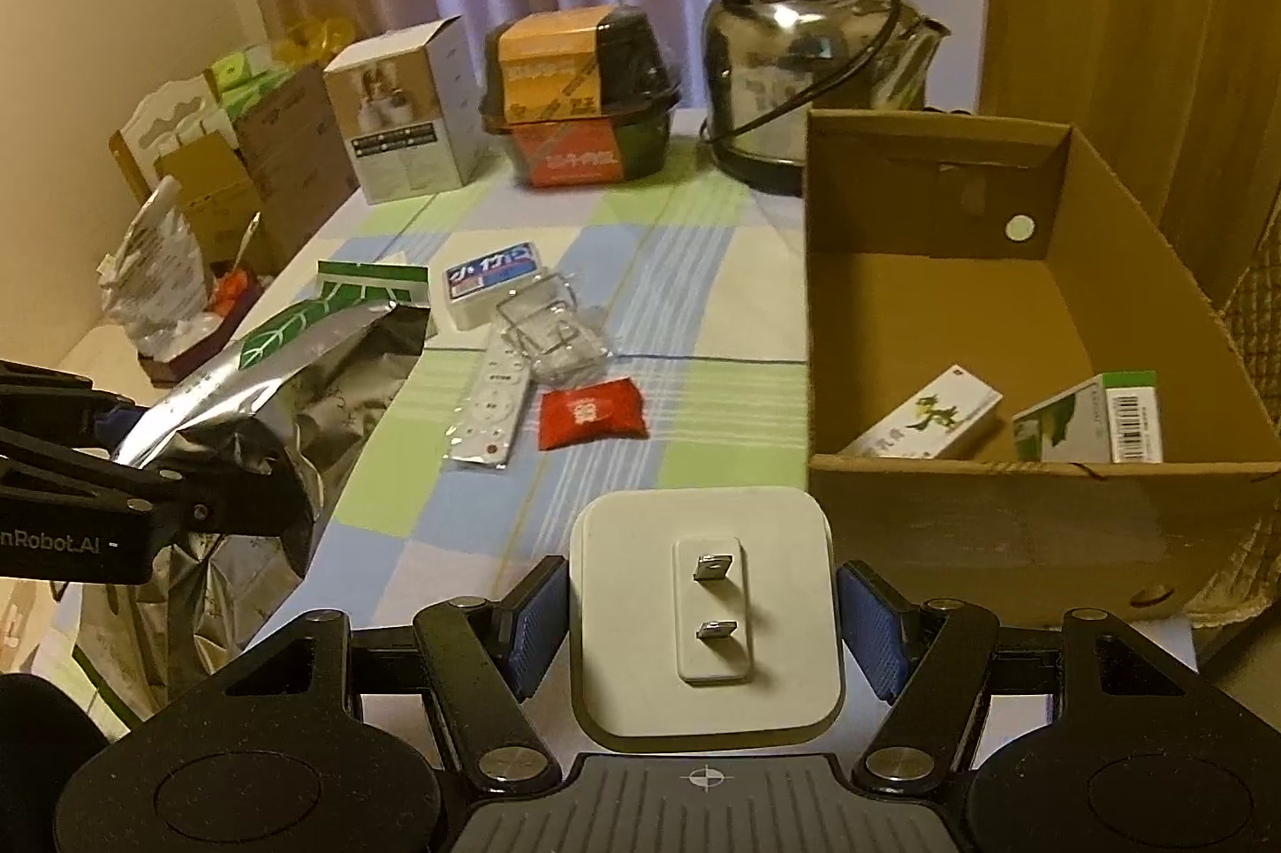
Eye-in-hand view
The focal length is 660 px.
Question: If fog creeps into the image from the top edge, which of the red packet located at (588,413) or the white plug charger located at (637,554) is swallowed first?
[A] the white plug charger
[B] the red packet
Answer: [B]

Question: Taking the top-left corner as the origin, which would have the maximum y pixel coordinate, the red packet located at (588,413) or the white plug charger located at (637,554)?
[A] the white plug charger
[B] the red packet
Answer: [A]

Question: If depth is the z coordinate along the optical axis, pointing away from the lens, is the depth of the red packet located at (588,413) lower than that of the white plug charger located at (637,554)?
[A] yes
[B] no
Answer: [B]

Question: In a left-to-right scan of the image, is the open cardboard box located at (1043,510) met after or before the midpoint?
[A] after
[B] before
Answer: [A]

